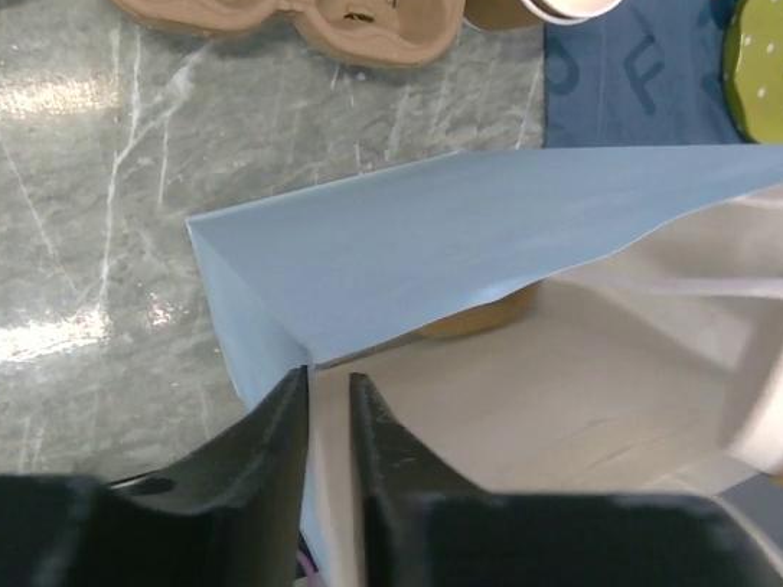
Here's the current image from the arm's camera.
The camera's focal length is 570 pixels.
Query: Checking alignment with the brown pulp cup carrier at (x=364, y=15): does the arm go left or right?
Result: Right
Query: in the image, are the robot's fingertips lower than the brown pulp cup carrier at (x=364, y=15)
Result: Yes
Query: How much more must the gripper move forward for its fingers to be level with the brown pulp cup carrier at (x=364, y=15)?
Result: About 298 mm
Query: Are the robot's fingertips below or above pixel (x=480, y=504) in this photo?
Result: Above
